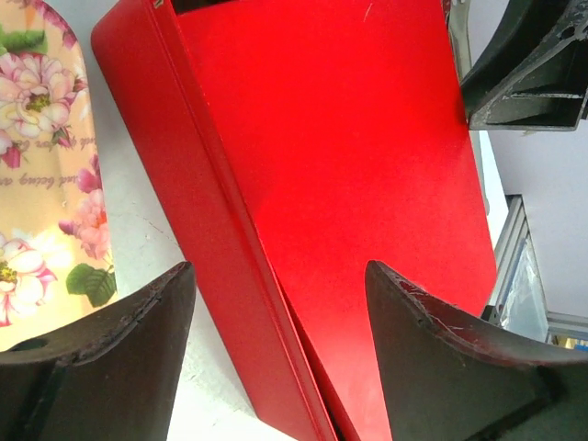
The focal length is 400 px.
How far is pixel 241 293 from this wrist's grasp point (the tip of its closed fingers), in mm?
42

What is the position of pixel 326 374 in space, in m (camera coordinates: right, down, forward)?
(0.015, 0.072, 0.183)

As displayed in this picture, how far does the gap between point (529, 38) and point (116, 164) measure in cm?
29.9

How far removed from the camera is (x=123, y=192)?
0.187 metres

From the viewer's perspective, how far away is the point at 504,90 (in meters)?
0.268

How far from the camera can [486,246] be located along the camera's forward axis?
30.5cm

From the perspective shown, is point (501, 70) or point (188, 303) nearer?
point (188, 303)

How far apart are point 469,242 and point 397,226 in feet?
0.295

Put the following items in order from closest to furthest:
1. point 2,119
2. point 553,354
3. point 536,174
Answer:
point 553,354 → point 2,119 → point 536,174

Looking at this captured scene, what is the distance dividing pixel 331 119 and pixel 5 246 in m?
0.150

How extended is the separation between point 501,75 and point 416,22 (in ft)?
0.313

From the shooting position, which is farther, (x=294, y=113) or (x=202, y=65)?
(x=294, y=113)

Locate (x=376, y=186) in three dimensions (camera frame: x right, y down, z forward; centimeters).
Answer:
(4.5, -1.9, 21.6)

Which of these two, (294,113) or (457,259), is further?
(457,259)

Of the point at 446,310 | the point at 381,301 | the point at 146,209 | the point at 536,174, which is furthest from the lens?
the point at 536,174

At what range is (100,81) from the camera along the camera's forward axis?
0.586 feet

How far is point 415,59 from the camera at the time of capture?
0.242 metres

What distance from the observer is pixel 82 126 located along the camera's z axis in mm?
160

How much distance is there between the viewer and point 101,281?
16.7cm

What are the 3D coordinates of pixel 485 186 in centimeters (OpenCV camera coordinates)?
(25.5, -4.6, 52.9)

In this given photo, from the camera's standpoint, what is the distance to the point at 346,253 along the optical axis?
0.647ft

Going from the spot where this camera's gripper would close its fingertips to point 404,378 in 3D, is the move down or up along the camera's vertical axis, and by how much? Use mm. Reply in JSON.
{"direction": "down", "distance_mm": 23}

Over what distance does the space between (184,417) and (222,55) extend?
183mm

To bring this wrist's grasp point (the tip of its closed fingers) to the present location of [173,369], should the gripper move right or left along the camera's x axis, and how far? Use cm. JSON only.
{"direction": "left", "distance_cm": 3.1}

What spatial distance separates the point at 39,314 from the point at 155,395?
88 millimetres

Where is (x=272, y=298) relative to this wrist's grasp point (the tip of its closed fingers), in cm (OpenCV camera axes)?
(-0.4, 1.5, 2.1)

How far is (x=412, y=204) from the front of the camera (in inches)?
9.43
